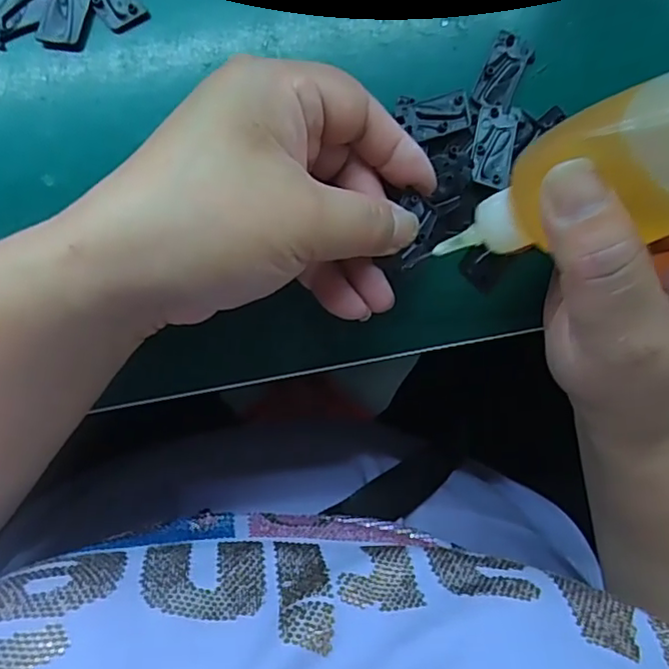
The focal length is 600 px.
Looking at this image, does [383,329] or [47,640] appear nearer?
[47,640]

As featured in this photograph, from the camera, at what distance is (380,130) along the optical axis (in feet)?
0.722

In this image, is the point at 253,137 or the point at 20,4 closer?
the point at 253,137

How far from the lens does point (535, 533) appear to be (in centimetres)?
36.4

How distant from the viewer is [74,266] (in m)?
0.174

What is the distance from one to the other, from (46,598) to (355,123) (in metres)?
0.185

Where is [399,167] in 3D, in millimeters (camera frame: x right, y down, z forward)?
(25, -64, 228)

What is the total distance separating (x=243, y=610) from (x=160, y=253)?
4.47 inches

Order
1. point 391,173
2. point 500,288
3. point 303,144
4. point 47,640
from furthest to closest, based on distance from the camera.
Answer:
point 500,288 → point 391,173 → point 303,144 → point 47,640

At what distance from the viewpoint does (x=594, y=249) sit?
0.558 feet

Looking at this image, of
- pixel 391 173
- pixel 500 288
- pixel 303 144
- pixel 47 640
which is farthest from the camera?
pixel 500 288

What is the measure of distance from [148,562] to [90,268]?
103 millimetres

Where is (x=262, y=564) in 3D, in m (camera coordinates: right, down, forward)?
(-0.026, 0.082, 0.214)

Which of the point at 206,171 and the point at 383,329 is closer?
the point at 206,171

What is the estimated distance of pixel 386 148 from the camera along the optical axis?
0.224m

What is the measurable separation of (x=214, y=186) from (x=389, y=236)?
0.070 meters

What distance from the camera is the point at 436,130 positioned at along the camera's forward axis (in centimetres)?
25.0

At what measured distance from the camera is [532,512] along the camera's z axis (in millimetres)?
384

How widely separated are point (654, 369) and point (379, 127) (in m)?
0.125

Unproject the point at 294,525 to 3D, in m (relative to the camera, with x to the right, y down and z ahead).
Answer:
(-0.017, 0.080, 0.251)

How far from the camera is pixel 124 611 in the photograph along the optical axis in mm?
181

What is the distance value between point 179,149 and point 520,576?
0.596 ft

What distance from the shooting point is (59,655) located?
166 mm
